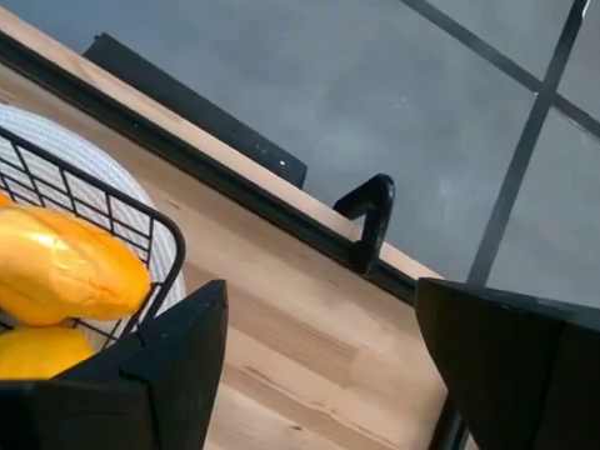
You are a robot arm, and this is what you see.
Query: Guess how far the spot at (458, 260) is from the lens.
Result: 141.8 cm.
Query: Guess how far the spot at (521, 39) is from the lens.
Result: 177.4 cm.
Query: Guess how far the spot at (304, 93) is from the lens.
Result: 138.9 cm.
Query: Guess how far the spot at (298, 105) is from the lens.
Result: 136.9 cm.
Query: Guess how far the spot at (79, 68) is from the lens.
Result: 34.9 cm.
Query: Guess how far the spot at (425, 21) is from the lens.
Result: 163.3 cm.
